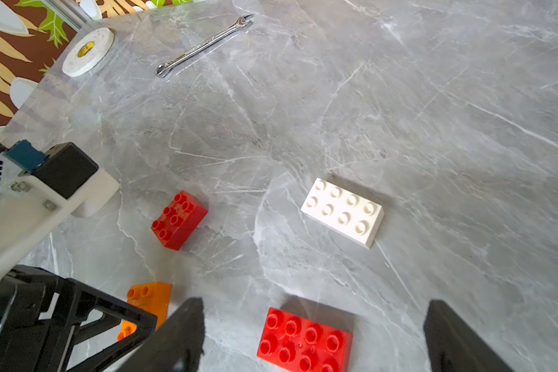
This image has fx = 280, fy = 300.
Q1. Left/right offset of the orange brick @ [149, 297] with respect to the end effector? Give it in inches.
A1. 6.0 in to the left or so.

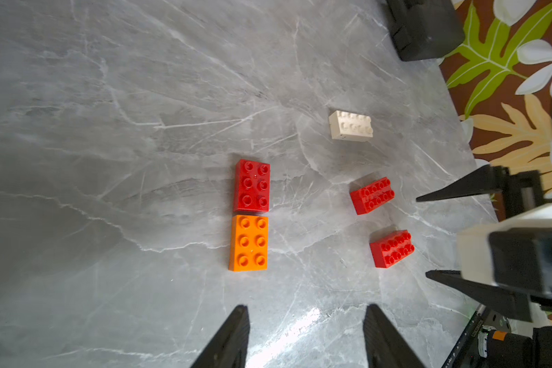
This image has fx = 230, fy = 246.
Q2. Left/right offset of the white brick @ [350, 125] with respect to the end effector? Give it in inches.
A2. 2.5 in to the right or so.

